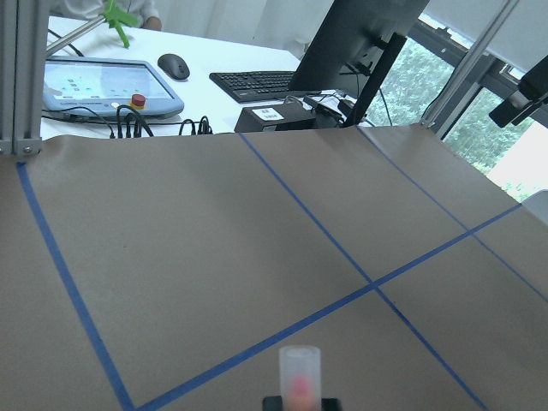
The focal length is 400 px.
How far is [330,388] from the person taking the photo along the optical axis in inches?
17.93

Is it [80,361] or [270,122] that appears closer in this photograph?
[80,361]

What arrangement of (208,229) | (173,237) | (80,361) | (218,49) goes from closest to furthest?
1. (80,361)
2. (173,237)
3. (208,229)
4. (218,49)

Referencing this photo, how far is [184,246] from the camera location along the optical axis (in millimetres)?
527

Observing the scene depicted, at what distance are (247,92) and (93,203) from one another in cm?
76.0

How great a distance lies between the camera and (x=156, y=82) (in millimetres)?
982

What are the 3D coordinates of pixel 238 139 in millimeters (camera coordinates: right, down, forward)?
(-70, -133, 787)

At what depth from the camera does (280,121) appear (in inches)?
39.87

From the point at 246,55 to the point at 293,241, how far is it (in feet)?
3.443

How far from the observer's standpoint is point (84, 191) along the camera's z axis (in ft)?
1.731

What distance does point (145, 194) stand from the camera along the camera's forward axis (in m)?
0.569

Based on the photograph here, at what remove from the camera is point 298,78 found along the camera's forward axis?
3.197 feet

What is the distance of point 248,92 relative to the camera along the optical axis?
3.914 feet

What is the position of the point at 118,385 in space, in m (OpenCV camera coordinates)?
(-0.144, 0.166, 0.368)

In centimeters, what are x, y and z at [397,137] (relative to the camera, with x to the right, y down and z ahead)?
(36.3, -20.5, 116.6)

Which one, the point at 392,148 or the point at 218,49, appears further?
the point at 218,49

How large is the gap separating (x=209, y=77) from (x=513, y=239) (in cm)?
93.3

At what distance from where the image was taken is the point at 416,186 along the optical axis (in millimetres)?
964

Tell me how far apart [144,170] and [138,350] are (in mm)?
294

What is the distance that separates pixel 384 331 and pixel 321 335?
106 mm

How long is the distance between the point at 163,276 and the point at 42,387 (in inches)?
6.61

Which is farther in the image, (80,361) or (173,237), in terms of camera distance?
(173,237)

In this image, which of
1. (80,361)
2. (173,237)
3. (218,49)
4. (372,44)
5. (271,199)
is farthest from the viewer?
(218,49)
